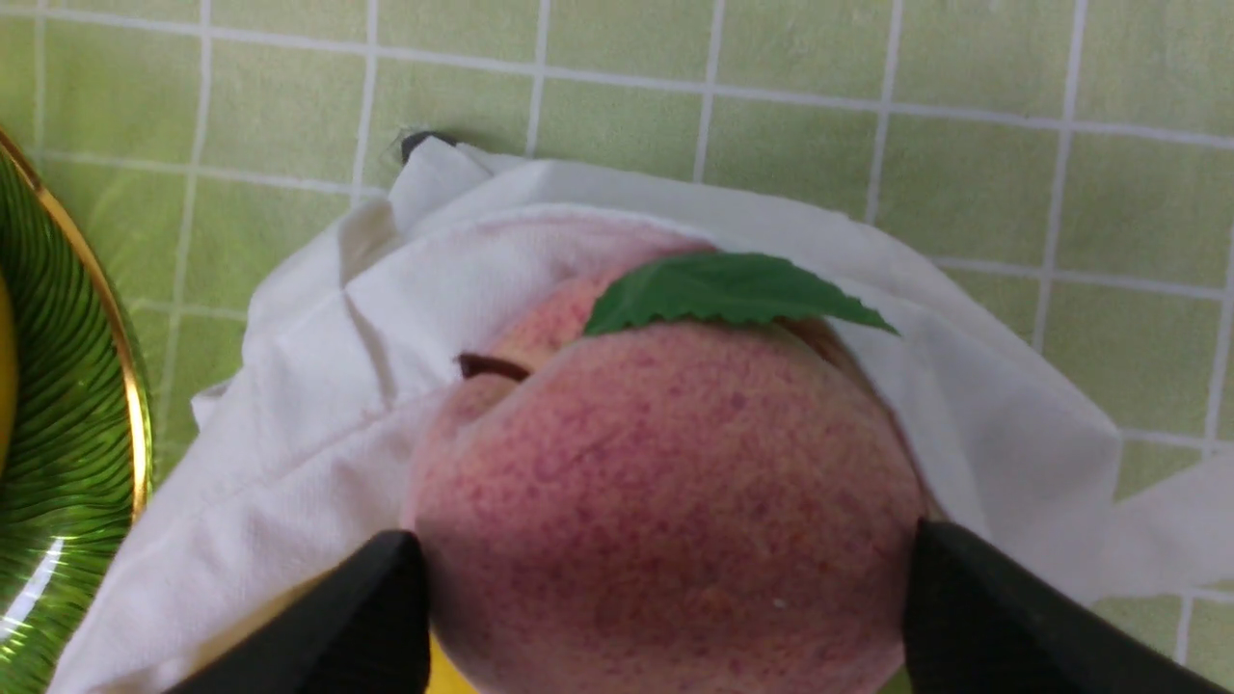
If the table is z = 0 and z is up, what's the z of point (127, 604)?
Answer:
Its height is 101 millimetres.
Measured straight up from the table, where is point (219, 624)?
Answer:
Its height is 103 millimetres.
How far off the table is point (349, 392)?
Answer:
Its height is 100 millimetres.
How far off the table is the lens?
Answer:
The camera is at 248 millimetres.
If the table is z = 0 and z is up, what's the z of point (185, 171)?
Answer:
Its height is 0 millimetres.
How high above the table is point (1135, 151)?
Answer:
Its height is 0 millimetres.
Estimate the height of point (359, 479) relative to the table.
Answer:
It's 103 millimetres up.
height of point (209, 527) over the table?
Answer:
It's 100 millimetres up.
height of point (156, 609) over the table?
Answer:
It's 103 millimetres up.
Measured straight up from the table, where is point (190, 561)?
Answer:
Its height is 101 millimetres.
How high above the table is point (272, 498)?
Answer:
It's 102 millimetres up.
